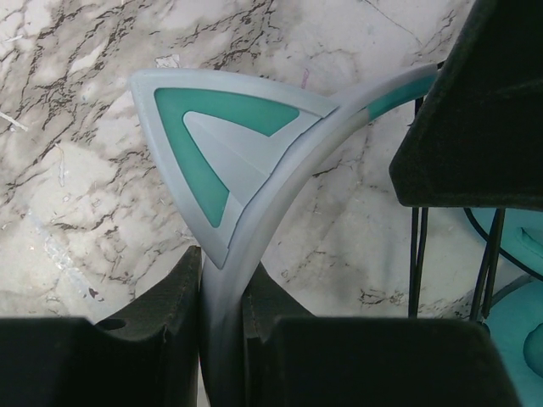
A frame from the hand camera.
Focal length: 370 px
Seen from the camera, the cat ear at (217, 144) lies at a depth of 0.090 m.
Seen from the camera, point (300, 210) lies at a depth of 0.183 m.
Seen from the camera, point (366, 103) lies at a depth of 0.097 m.
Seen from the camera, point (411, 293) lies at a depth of 0.194 m.
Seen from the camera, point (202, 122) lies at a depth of 0.088 m.
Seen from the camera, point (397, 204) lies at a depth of 0.192 m.
